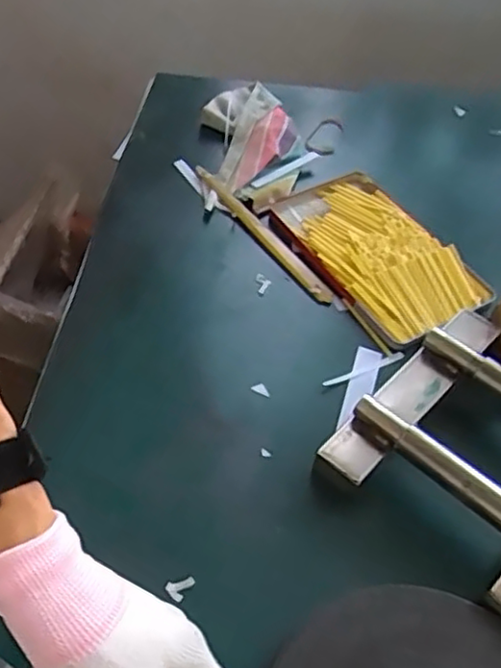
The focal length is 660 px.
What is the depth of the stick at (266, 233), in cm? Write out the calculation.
Edges: (195, 168), (330, 303)
Actual span ≈ 18.8 cm
Span in the image = √((330 − 195)² + (303 − 168)²) = 191 px
Depth = focal length × actual span ÷ span in the image = 660 × 18.8 ÷ 191 = 65.0 cm
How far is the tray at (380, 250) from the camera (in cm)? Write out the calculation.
Edges: (314, 186), (445, 324)
Actual span ≈ 18.1 cm
Span in the image = √((445 − 314)² + (324 − 186)²) = 190 px
Depth = focal length × actual span ÷ span in the image = 660 × 18.1 ÷ 190 = 62.9 cm
